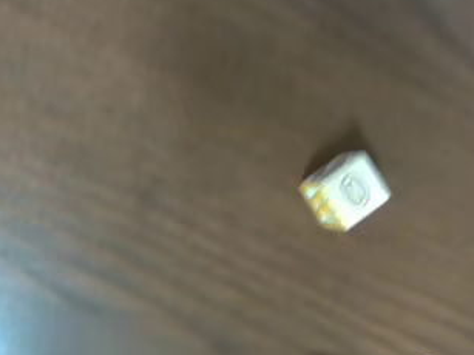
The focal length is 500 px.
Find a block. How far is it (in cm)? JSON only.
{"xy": [345, 190], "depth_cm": 26.8}
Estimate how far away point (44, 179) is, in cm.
27.6
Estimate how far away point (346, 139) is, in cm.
29.9
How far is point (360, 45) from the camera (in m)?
0.298
